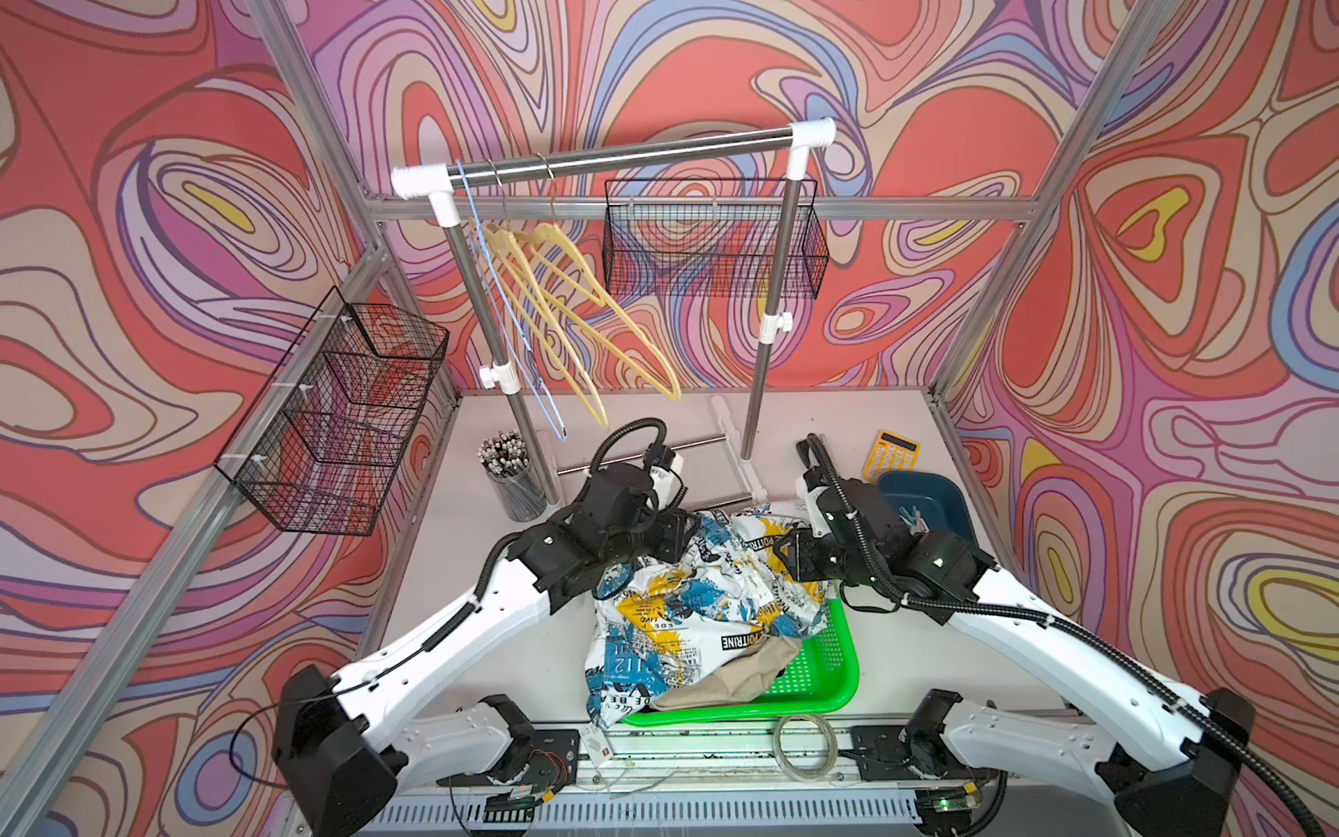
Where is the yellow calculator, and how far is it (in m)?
(889, 452), 1.091 m
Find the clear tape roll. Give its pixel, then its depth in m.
(780, 759), 0.732 m
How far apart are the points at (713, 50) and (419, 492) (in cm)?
97.9
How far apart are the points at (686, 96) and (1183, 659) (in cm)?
106.1
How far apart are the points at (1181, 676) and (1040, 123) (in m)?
0.84
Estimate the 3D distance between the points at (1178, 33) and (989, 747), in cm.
94.6
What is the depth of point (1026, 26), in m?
0.74
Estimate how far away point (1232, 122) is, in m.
0.61
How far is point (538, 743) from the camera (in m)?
0.75
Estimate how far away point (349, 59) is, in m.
0.75
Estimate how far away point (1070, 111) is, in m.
0.81
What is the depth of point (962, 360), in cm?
117.6
